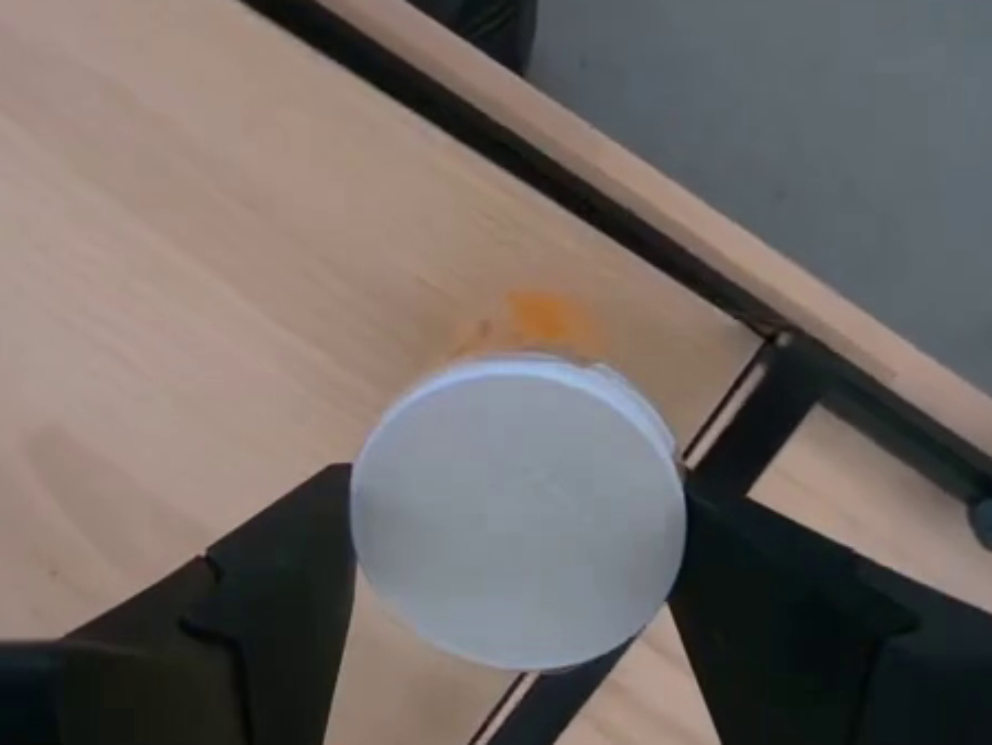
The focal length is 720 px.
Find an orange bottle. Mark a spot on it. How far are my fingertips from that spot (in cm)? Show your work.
Where the fingertips would meet: pixel (516, 490), depth ≈ 10.9 cm
Orange bottle: pixel (519, 510), depth ≈ 9.5 cm
Ahead = object depth - fingertip depth = 9.5 - 10.9 = -1.4 cm
Right of the fingertips ≈ -0.1 cm
Down from the fingertips ≈ 0.0 cm
Distance = √(ahead² + right² + down²) = √((-1.4)² + (-0.1)² + 0.0²) = 1.4 cm
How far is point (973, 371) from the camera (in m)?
1.08
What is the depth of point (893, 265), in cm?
107.3
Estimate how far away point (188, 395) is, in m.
0.18
